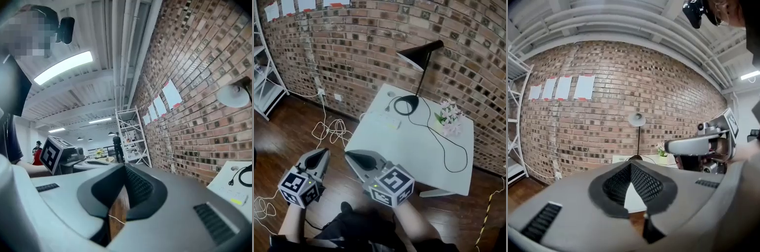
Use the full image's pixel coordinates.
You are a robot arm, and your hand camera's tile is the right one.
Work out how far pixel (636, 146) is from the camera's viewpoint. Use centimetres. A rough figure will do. 83 cm
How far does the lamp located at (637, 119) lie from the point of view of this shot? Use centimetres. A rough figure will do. 63 cm
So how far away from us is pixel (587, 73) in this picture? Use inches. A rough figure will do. 26 in
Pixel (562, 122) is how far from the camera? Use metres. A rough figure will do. 0.62 m
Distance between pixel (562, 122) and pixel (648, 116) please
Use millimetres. 984 mm
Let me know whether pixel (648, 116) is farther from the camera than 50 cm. yes
